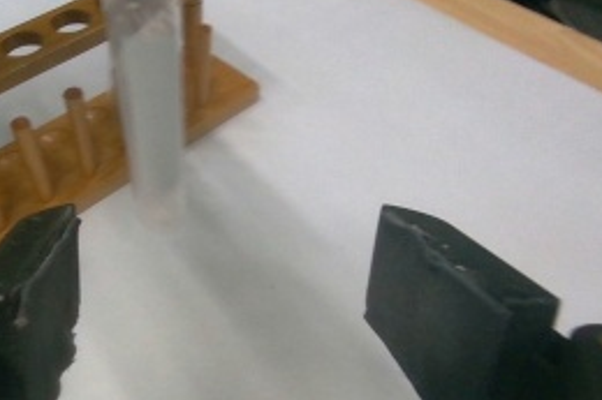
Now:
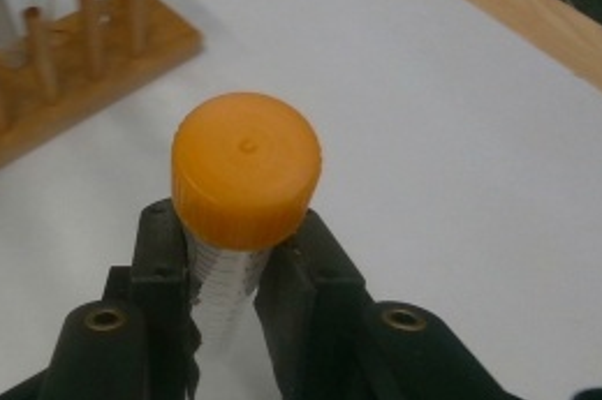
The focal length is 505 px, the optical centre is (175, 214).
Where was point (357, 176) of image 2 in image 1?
[417, 201]
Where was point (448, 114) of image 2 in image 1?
[496, 142]
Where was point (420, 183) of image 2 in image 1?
[478, 205]
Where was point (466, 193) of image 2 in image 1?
[525, 211]
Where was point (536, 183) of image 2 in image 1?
[593, 200]
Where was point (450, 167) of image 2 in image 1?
[505, 189]
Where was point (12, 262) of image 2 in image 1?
[105, 290]
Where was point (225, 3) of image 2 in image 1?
[274, 58]
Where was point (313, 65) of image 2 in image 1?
[362, 106]
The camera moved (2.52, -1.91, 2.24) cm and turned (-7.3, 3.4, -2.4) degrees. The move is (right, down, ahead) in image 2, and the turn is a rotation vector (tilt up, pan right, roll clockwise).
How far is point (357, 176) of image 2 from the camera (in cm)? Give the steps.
In image 1: (417, 201)
Lens distortion: small
Corrected for the turn = (417, 201) rotated by (7.3, -3.4, 2.4) degrees = (385, 147)
Shift in y = 147 − 176 = -29 px
Pixels from centre = 147 − 214 = -67 px
Depth = (focal length × move down − pixels from centre × move ahead) / shift = (505 × (-1.91) − (-67) × 2.24) / (-29) = (-964.55 − (-150.08)) / (-29) = -814.47 / (-29) = 28.1 cm
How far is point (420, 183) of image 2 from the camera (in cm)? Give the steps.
In image 1: (478, 205)
Lens distortion: small
Corrected for the turn = (478, 205) rotated by (7.3, -3.4, 2.4) degrees = (442, 153)
Shift in y = 153 − 183 = -30 px
Pixels from centre = 153 − 214 = -61 px
Depth = (focal length × move down − pixels from centre × move ahead) / shift = (505 × (-1.91) − (-61) × 2.24) / (-30) = (-964.55 − (-136.64)) / (-30) = -827.91 / (-30) = 27.6 cm
